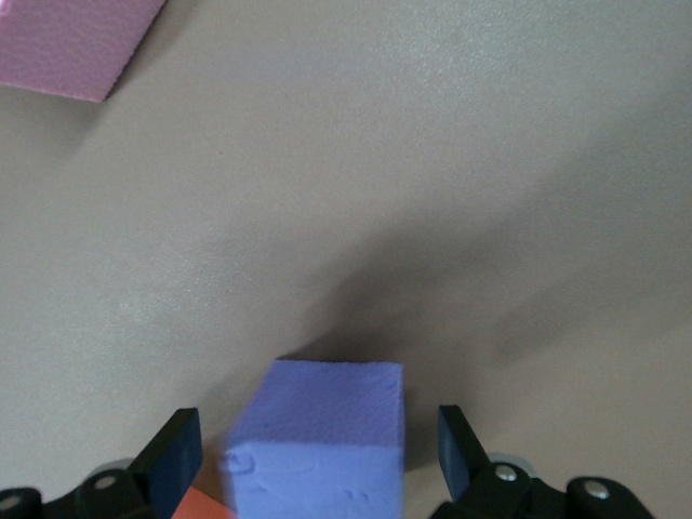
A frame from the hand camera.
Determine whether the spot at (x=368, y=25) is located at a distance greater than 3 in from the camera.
Yes.
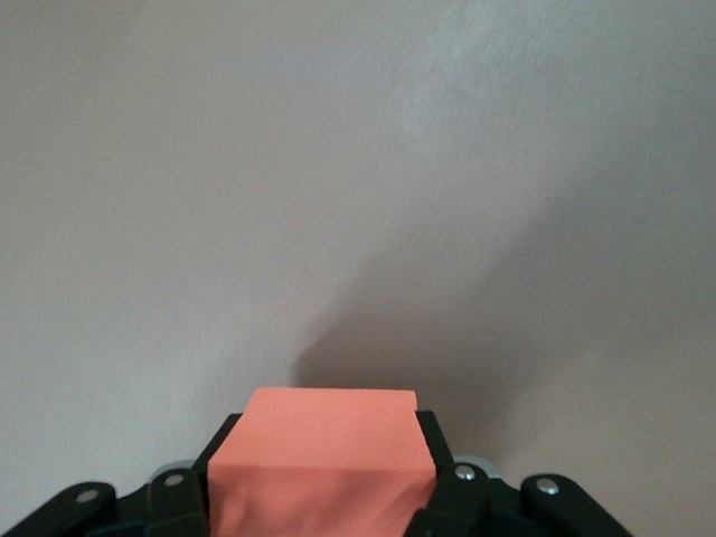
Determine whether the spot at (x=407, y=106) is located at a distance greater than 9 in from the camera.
No.
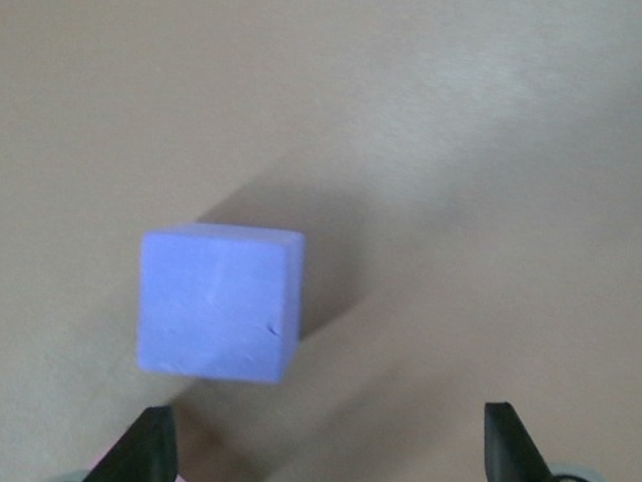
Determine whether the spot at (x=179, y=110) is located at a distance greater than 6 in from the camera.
Yes.
